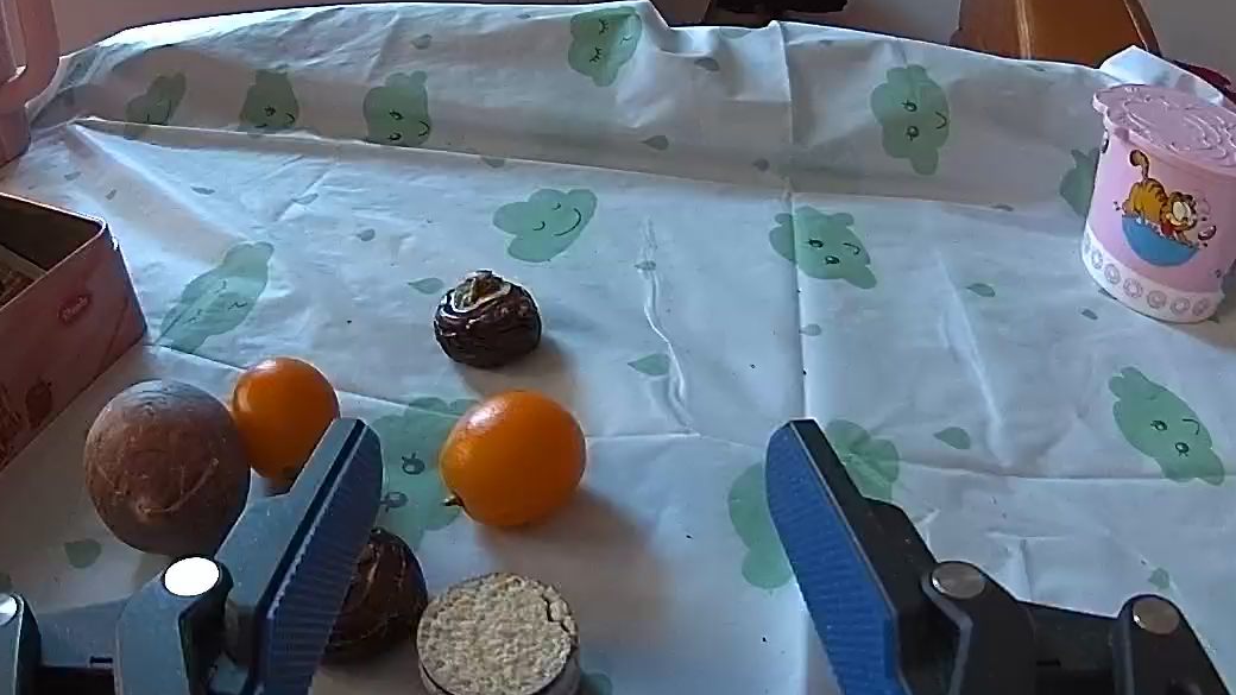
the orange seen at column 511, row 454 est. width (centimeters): 3.7
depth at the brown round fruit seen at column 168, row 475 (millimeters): 155
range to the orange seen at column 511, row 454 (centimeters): 18.0
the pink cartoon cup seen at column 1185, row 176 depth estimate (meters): 0.221
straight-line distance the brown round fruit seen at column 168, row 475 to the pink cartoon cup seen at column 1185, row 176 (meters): 0.370
